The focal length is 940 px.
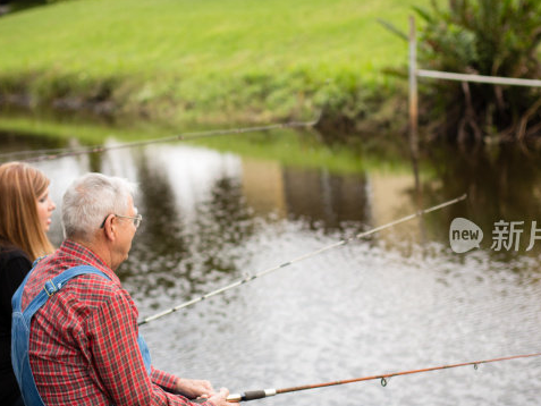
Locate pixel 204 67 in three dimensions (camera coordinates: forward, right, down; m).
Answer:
(19.50, -1.37, -2.81)

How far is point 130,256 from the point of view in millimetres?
8794

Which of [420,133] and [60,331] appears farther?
[420,133]

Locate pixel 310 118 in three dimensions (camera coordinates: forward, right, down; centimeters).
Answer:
(1493, 63, -134)

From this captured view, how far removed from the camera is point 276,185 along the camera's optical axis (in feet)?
37.5

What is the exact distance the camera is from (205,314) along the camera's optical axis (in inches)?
277

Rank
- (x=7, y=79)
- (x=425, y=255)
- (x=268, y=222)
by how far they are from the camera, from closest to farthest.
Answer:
(x=425, y=255) < (x=268, y=222) < (x=7, y=79)

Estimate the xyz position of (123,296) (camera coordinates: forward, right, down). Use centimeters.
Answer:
(309, -49, 31)

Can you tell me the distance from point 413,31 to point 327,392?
699cm

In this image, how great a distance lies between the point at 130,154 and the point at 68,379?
11.9 m

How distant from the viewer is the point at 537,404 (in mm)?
5100

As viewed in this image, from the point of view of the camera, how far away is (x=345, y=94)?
14.6 meters

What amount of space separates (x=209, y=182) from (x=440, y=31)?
3627 millimetres

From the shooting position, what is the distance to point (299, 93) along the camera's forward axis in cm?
1553

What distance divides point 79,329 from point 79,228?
14.0 inches

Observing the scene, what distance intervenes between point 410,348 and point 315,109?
9.36 meters

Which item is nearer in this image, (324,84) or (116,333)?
(116,333)

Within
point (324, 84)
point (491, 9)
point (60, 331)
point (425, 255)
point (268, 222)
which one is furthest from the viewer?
point (324, 84)

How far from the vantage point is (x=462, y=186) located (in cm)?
1013

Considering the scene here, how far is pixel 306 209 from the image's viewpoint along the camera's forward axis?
10.0 m

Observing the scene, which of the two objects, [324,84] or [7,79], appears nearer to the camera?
[324,84]

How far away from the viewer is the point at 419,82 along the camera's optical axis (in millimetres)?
13161

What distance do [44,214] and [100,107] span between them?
55.8 feet
